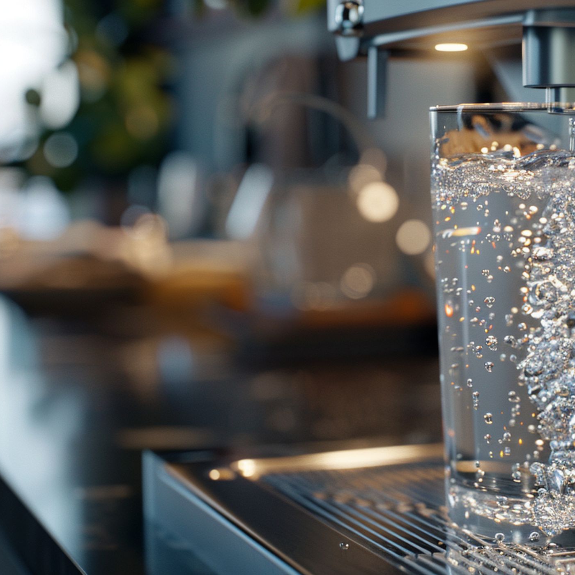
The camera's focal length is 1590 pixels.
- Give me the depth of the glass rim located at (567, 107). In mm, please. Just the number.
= 520
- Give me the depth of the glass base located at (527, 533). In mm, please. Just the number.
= 517
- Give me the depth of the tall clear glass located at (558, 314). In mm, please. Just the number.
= 516
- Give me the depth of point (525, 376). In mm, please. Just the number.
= 521
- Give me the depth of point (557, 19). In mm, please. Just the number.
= 513
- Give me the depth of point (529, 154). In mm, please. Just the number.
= 510
